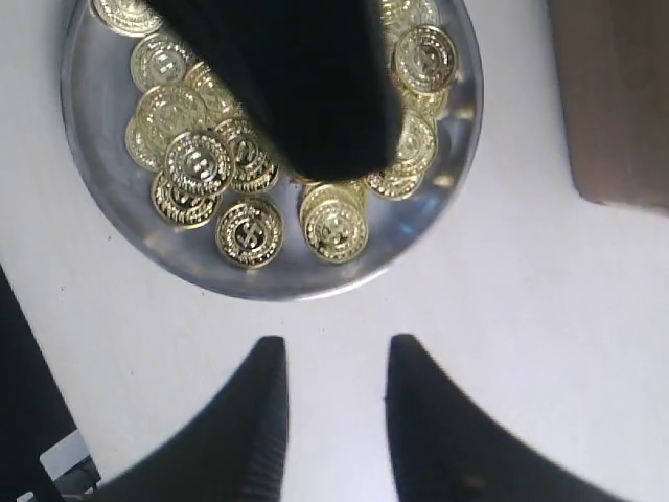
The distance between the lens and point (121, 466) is 28 cm.
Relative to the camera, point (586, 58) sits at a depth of 24 cm.
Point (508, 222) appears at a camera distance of 29 cm.
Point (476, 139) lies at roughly 27 cm from the camera.
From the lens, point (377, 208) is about 28 cm away.
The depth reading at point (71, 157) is 25 cm.
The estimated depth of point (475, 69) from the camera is 26 cm.
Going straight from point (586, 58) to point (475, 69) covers 5 cm.
